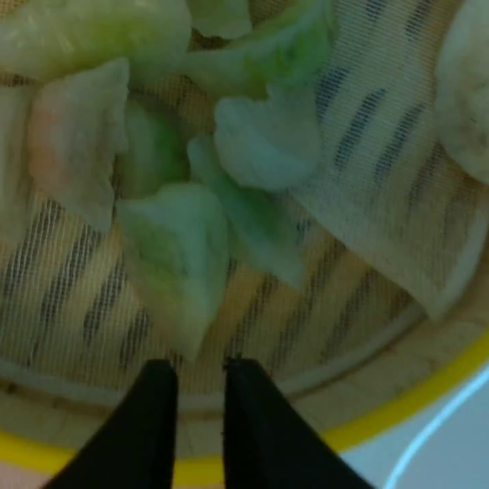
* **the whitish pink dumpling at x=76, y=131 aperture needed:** 1 inch
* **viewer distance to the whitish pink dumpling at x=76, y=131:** 7 inches
